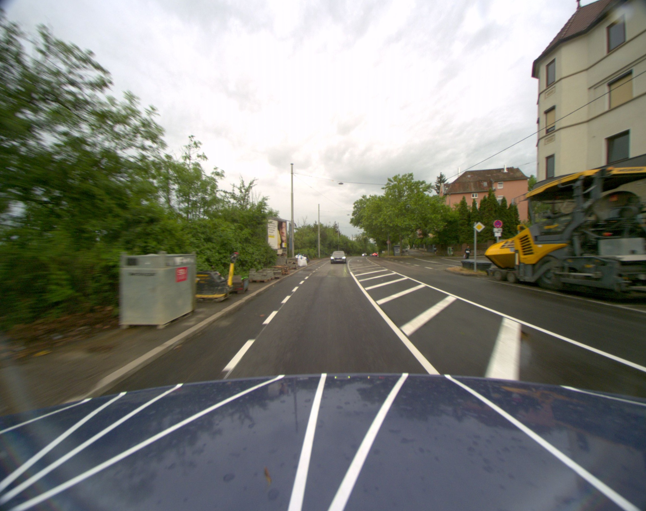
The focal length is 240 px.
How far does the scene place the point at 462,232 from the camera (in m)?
33.7

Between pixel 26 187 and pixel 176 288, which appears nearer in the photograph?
pixel 176 288

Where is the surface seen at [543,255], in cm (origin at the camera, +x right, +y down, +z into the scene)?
(795, 0, 859)

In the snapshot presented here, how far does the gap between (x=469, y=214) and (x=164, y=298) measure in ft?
126

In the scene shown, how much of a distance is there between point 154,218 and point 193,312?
2722mm

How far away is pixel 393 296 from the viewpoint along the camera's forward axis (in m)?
8.13

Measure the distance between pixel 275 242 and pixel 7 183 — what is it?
16.8m

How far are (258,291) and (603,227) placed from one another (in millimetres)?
11538

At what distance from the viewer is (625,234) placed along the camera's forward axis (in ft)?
24.8

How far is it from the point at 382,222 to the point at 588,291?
29248 millimetres

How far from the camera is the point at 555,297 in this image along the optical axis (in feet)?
25.4

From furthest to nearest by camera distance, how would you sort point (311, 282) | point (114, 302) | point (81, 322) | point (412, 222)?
point (412, 222)
point (311, 282)
point (114, 302)
point (81, 322)

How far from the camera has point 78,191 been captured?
5.88 meters

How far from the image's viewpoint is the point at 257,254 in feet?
44.1

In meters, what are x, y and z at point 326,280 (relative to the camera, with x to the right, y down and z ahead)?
(0.20, 1.30, 12.77)

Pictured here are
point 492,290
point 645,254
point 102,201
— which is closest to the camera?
point 102,201

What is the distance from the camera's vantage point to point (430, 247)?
55.7 m

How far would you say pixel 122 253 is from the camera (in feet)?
19.8

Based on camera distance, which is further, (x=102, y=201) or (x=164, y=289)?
(x=102, y=201)

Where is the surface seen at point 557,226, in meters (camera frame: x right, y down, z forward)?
(8.33, -1.02, 8.49)

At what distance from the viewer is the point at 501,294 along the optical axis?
8383 mm

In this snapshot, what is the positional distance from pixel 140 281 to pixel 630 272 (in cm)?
1171

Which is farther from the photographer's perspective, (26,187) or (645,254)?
(645,254)
